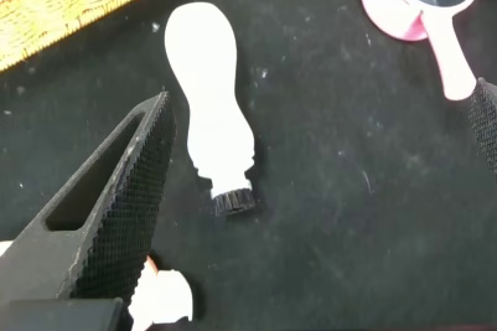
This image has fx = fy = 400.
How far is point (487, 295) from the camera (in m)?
0.29
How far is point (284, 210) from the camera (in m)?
0.28
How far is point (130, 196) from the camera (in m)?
0.09
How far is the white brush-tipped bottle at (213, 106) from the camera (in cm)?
27.7
